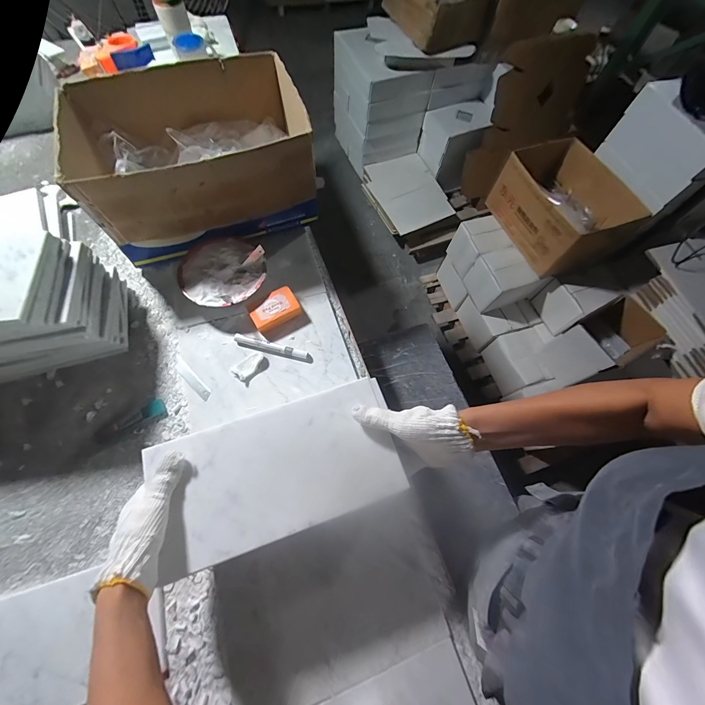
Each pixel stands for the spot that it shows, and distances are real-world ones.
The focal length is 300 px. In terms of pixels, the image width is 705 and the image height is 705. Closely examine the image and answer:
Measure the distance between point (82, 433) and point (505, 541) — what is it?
698mm

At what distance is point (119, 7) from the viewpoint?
1.123 metres

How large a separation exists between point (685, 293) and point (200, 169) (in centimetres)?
141.9

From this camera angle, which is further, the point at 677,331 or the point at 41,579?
the point at 677,331

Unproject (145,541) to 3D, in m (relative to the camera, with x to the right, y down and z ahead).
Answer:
(-0.212, 0.194, 0.307)

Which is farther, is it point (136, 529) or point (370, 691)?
point (370, 691)

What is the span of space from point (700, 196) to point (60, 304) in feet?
5.392

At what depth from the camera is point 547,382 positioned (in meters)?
1.154

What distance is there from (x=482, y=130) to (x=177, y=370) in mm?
1698

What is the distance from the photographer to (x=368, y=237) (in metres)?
1.686

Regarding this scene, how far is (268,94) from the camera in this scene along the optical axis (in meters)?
0.679

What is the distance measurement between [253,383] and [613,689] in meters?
0.525

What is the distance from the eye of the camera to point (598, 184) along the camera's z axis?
3.656ft

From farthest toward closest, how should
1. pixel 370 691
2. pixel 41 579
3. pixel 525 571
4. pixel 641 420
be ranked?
pixel 41 579 → pixel 370 691 → pixel 525 571 → pixel 641 420

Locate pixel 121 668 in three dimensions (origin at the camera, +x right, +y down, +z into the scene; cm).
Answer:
(-18.1, 24.8, 23.5)

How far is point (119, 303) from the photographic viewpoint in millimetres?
585

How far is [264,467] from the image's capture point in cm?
36.9

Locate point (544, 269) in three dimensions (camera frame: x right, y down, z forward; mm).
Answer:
(690, -298, 1074)

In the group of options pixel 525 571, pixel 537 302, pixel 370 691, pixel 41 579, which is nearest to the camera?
pixel 525 571

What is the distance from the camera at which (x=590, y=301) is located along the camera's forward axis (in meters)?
1.086

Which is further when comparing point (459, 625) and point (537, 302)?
point (537, 302)

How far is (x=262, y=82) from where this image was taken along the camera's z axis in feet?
2.168

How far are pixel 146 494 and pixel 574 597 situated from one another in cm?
40.7
